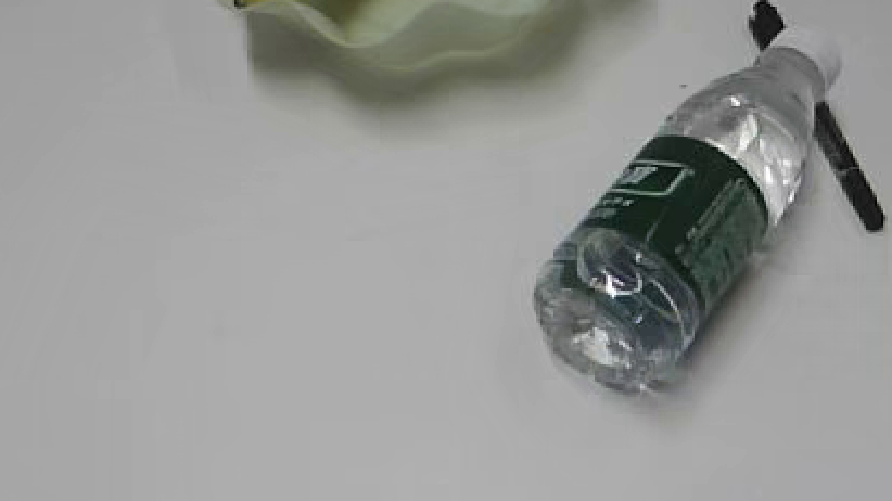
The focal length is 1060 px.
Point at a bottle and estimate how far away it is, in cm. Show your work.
Position in the image: (682, 226)
Edge pixels: (631, 160), (765, 248)
Span in the image = √((765 - 631)² + (248 - 160)²) = 160 px
True span ≈ 5.9 cm
Distance = focal length · true span / span in the image = 1060 · 5.9 / 160 = 39.1 cm
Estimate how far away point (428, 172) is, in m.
0.470
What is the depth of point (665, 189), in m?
0.370
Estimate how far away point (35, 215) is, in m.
0.471
